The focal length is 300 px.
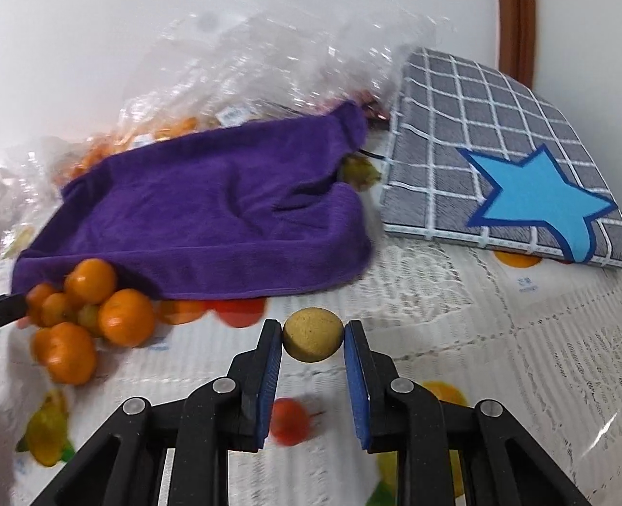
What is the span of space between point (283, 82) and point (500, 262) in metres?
0.34

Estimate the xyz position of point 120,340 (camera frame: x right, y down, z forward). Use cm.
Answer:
(-12.3, 5.6, 15.7)

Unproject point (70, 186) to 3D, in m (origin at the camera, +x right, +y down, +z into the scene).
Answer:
(-0.315, -0.086, 0.289)

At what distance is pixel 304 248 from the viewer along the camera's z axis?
0.16m

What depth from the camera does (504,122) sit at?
25.6 centimetres

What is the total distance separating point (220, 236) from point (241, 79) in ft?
0.87

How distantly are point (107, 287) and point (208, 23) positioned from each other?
43.7cm

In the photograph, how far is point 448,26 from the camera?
295 millimetres

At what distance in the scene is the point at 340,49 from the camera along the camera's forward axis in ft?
0.93

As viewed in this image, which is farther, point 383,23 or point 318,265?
point 383,23

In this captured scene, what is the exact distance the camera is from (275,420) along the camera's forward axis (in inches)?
4.64

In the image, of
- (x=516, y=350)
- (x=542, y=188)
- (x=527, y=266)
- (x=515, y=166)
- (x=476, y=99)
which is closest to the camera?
(x=516, y=350)

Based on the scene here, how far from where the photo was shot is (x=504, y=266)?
175 millimetres

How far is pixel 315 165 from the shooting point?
28.0 cm

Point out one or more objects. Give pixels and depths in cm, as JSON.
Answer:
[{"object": "table", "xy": [525, 360], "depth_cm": 13.0}, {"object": "yellow fruit", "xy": [312, 334], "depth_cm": 11.1}]

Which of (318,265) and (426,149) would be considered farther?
(426,149)

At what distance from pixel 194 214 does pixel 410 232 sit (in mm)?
185

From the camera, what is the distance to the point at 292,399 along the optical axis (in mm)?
139
